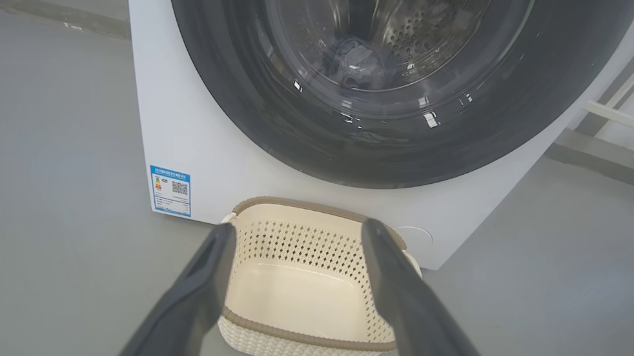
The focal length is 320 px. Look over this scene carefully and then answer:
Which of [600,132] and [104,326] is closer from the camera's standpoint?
[104,326]

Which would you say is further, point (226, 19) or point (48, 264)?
point (48, 264)

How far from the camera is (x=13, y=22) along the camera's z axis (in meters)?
0.99

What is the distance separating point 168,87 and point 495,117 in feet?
1.37

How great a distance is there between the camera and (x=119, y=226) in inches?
21.38

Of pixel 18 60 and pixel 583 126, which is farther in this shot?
pixel 583 126

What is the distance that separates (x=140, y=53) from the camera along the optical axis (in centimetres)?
38.8

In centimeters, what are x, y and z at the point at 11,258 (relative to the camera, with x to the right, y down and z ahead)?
(-46.2, 12.2, 44.7)

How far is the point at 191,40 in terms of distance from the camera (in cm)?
34.4

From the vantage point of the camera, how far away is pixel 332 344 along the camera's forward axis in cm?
35.2

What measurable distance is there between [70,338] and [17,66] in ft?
2.70

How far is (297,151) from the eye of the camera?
1.400 ft

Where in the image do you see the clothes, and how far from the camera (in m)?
[356,62], 0.417 m

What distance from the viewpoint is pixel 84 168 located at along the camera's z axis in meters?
0.61

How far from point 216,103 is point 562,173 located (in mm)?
1390

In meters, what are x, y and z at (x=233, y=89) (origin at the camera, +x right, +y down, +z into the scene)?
(-0.102, -0.107, 0.381)

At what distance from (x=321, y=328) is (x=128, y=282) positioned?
31.0 centimetres

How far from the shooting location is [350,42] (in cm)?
40.4
